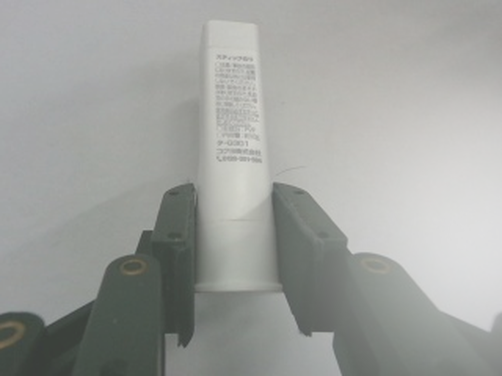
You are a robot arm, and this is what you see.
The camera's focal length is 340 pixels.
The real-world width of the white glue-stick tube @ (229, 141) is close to 0.7 inches.
